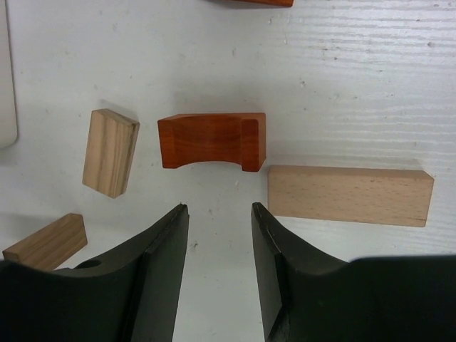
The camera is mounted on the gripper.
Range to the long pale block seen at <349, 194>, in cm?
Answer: 16.3 centimetres
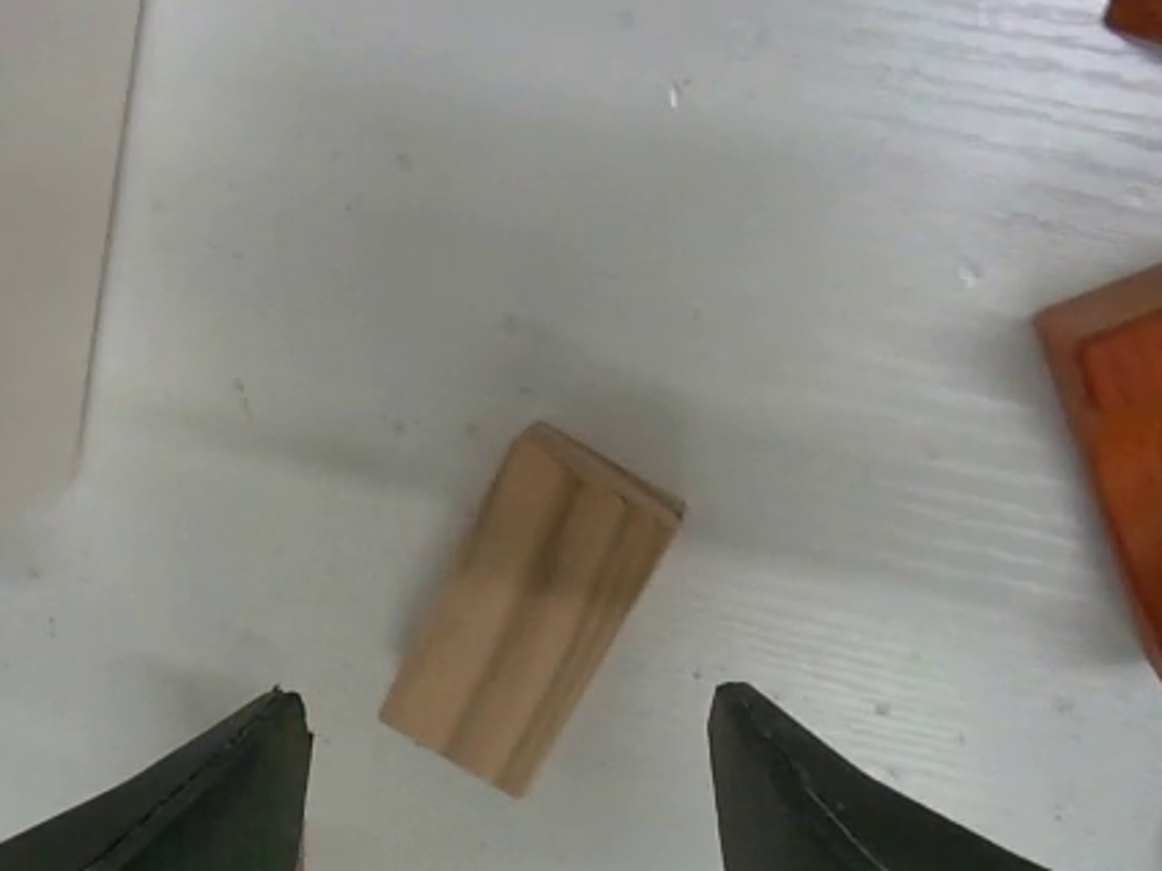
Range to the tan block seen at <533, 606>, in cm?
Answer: 17.8 centimetres
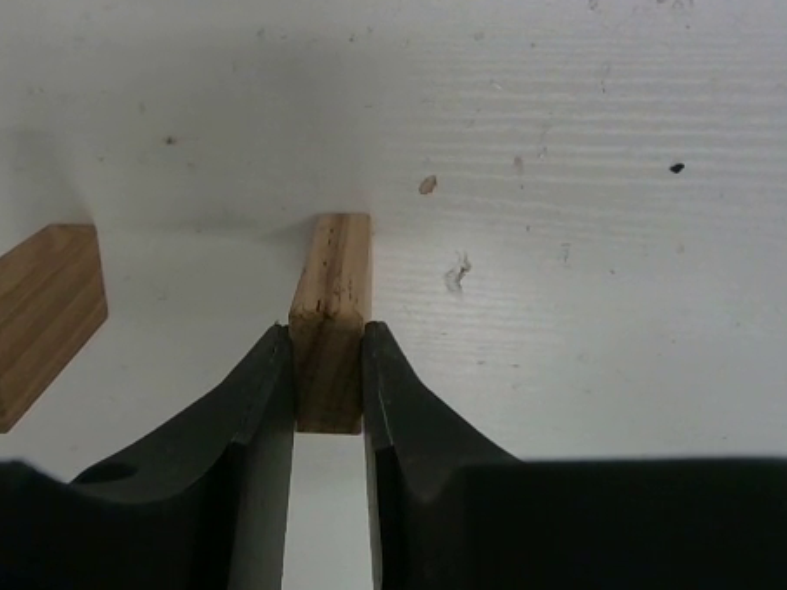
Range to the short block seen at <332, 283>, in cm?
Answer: 14.8 centimetres
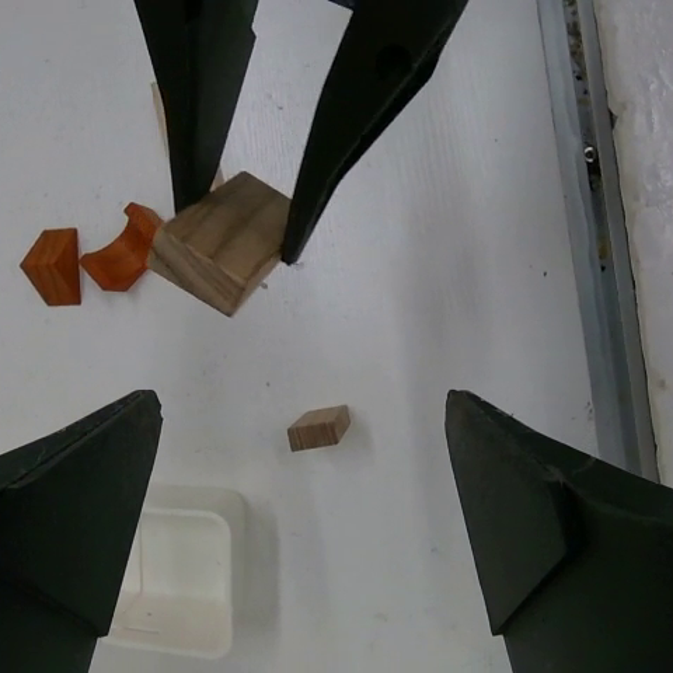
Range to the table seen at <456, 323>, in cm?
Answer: 37.0 centimetres
